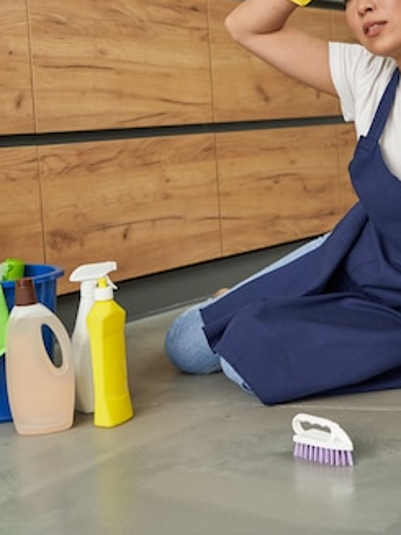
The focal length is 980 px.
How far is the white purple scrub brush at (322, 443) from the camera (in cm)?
148.5
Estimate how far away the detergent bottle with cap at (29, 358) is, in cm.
169.9
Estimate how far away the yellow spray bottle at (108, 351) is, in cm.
173.2
